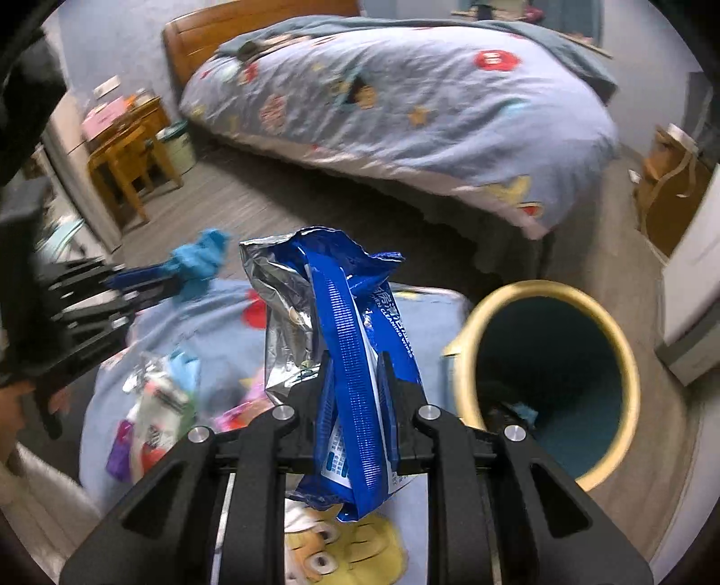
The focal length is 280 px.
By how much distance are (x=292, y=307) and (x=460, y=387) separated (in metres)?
0.18

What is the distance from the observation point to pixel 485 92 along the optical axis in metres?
0.28

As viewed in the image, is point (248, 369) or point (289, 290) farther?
point (248, 369)

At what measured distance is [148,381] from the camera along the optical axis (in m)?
0.24

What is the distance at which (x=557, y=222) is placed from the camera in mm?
252

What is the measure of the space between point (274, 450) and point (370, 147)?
1.776ft

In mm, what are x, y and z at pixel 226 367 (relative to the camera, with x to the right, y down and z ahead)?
(-158, 88, 301)

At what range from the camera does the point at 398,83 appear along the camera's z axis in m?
0.40

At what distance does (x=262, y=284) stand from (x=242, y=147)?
123.5cm

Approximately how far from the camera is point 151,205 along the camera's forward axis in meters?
1.09

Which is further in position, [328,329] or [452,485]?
[328,329]

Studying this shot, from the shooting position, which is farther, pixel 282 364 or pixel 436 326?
pixel 436 326

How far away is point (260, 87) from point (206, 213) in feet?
1.69

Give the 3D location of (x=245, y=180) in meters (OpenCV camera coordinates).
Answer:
(-0.466, -0.480, 1.027)

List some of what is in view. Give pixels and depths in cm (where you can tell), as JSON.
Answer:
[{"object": "wooden stool", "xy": [130, 158]}, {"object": "yellow-rimmed teal bin", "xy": [627, 360]}, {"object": "cartoon duvet", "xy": [405, 104], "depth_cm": 40.2}, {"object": "glove", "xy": [202, 259], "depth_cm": 18.4}]

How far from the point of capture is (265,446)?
6.4 cm

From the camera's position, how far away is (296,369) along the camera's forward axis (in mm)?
138

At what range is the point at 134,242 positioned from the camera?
35.69 inches
